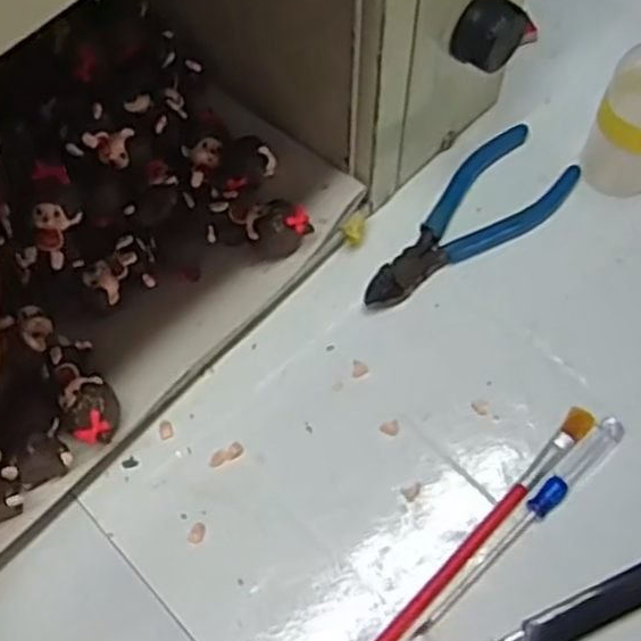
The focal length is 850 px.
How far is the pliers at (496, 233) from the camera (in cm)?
41.3
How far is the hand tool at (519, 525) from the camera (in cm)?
34.6
